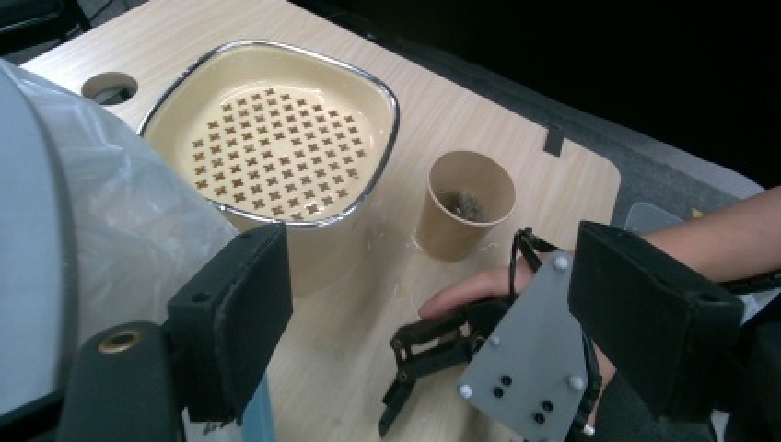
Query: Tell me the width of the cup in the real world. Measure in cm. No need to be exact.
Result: 10 cm
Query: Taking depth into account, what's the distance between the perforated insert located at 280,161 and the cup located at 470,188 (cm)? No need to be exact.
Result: 17 cm
